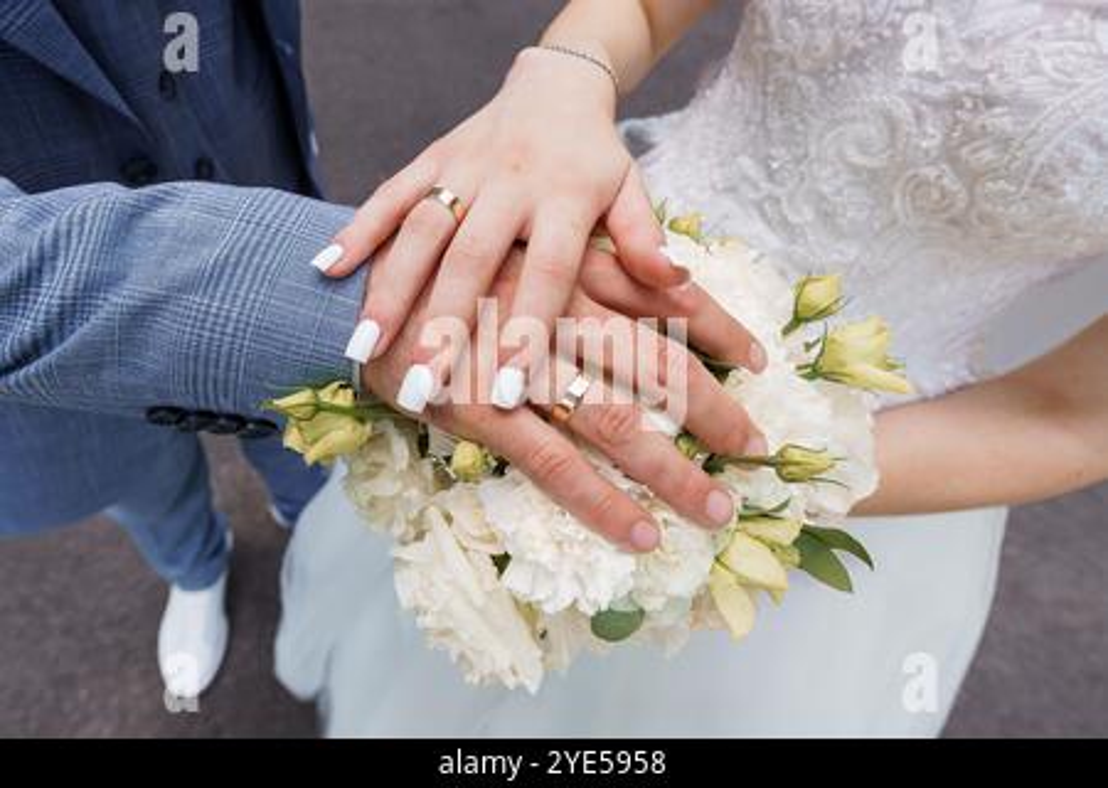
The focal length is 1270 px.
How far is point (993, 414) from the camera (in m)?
0.783
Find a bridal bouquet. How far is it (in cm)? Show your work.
Position in the image: (572, 572)
Endpoints: (395, 572), (907, 390)
Span in pixels = sqrt((907 - 395)^2 + (572 - 390)^2) = 543 px
True span ≈ 24.0 cm
Distance = focal length * true span / span in pixels = 1270 * 24.0 / 543 = 56.1 cm
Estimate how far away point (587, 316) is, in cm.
58.6
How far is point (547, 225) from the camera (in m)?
0.603
